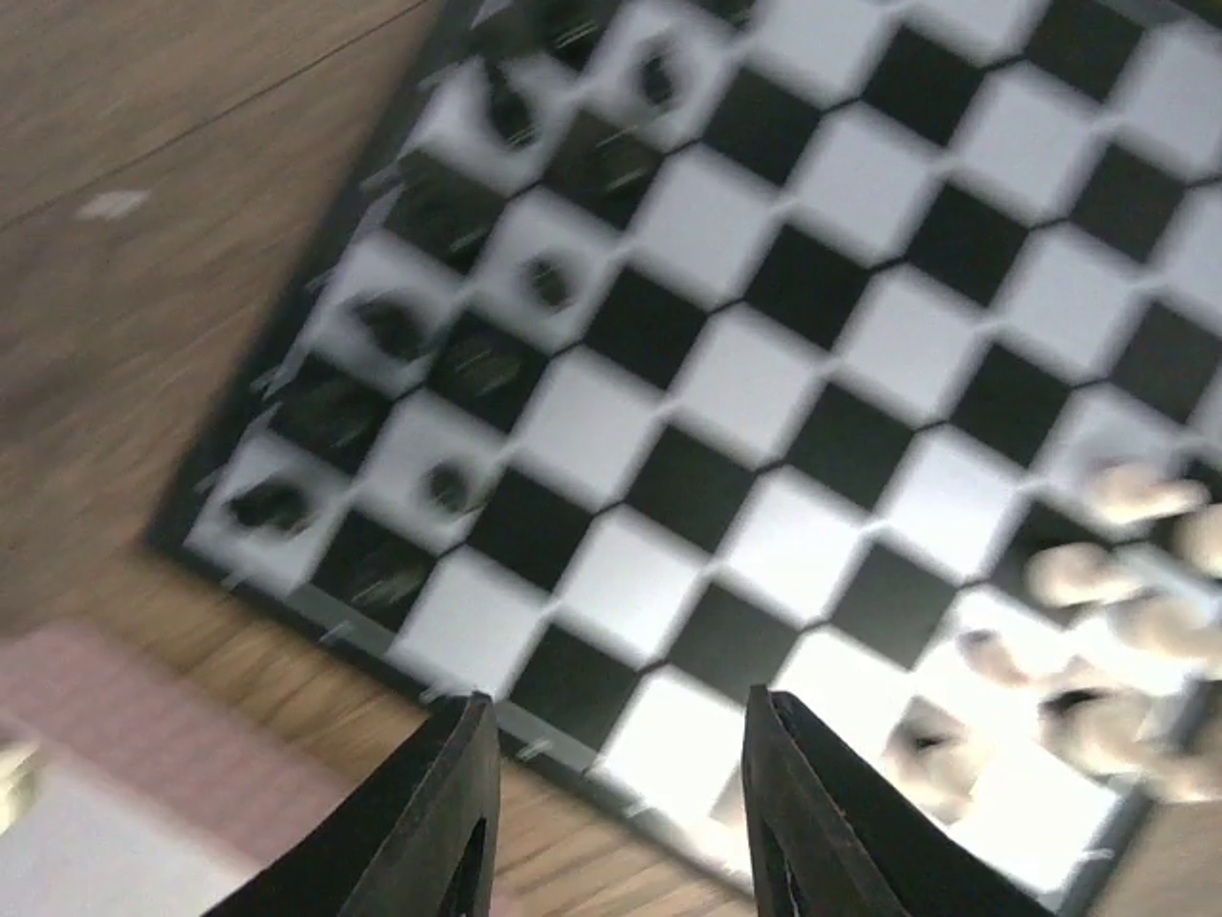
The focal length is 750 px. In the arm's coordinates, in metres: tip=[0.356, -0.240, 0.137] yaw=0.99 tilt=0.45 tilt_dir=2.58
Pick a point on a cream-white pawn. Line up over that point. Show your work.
Cream-white pawn: at (1159, 625)
Where the gripper would land: (627, 597)
Offset right in the image ≈ 0.142 m
Offset up in the image ≈ -0.009 m
Image right, in the arm's axes = (cos(yaw), sin(yaw)) = (cos(0.99), sin(0.99)) = (0.549, 0.836)
Image up, in the arm's axes = (-sin(yaw), cos(yaw)) = (-0.836, 0.549)
Move = offset right × image right + offset up × image up = 0.142 × (0.549, 0.836) + (-0.009) × (-0.836, 0.549) = (0.085, 0.114) m
Goal = tip + move = (0.356, -0.240) + (0.085, 0.114) = (0.441, -0.126) m
Distance to move = √(0.085² + 0.114²) = 0.142 m
Lined up to begin with (within 0.02 m)? 0.142 ≥ 0.02, so no
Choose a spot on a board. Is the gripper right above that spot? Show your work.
Board: at (770, 352)
Where the gripper would land: (627, 597)
Offset right in the image ≈ 0.039 m
Offset up in the image ≈ 0.066 m
Image right, in the arm's axes = (cos(yaw), sin(yaw)) = (cos(0.99), sin(0.99)) = (0.549, 0.836)
Image up, in the arm's axes = (-sin(yaw), cos(yaw)) = (-0.836, 0.549)
Move = offset right × image right + offset up × image up = 0.039 × (0.549, 0.836) + 0.066 × (-0.836, 0.549) = (-0.034, 0.069) m
Goal = tip + move = (0.356, -0.240) + (-0.034, 0.069) = (0.322, -0.171) m
Distance to move = √((-0.034)² + 0.069²) = 0.077 m
Lined up (within 0.02 m)? 0.077 ≥ 0.02, so no
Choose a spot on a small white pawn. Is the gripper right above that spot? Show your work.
Small white pawn: at (1072, 574)
Where the gripper would land: (627, 597)
Offset right in the image ≈ 0.117 m
Offset up in the image ≈ 0.006 m
Image right, in the arm's axes = (cos(yaw), sin(yaw)) = (cos(0.99), sin(0.99)) = (0.549, 0.836)
Image up, in the arm's axes = (-sin(yaw), cos(yaw)) = (-0.836, 0.549)
Move = offset right × image right + offset up × image up = 0.117 × (0.549, 0.836) + 0.006 × (-0.836, 0.549) = (0.059, 0.101) m
Goal = tip + move = (0.356, -0.240) + (0.059, 0.101) = (0.415, -0.139) m
Distance to move = √(0.059² + 0.101²) = 0.117 m
Lined up (within 0.02 m)? 0.117 ≥ 0.02, so no
